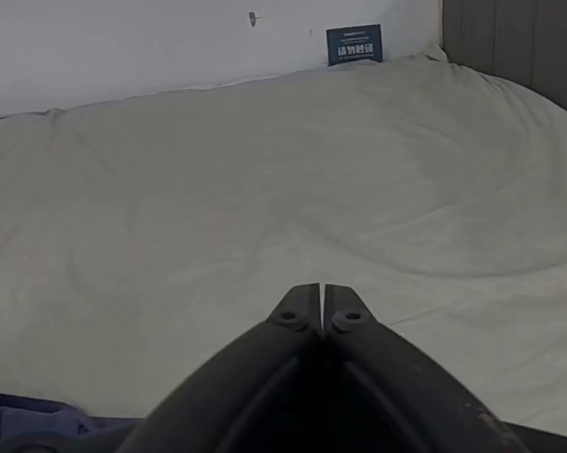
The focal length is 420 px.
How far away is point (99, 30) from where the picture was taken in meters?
1.079

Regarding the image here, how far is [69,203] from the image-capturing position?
66.2cm

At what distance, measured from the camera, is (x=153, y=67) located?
1.163 m

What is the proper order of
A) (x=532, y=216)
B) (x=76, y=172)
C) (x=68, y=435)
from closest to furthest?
(x=68, y=435), (x=532, y=216), (x=76, y=172)

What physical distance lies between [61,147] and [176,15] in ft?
1.728

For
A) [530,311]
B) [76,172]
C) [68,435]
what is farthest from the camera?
[76,172]

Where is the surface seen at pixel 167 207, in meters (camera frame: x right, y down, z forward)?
(-0.178, -0.024, 0.631)

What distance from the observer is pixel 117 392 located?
38.2 centimetres

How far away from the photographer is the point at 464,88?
0.848 metres

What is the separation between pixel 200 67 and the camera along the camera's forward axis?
3.864ft

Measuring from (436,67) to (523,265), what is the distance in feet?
2.489

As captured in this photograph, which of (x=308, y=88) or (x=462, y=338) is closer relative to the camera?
(x=462, y=338)

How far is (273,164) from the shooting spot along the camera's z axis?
702 mm

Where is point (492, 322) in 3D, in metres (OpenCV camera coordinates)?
(0.202, 0.106, 0.382)

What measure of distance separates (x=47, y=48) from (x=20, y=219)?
0.756m

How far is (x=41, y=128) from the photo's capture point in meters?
0.980

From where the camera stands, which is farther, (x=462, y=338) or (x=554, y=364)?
(x=462, y=338)

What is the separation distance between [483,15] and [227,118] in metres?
0.664

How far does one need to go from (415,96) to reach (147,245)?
2.128 ft

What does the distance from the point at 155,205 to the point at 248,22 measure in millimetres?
740

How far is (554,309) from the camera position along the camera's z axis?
0.370 metres

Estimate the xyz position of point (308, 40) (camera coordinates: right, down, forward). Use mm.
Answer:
(71, -556, 1163)

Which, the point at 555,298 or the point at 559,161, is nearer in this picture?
the point at 555,298
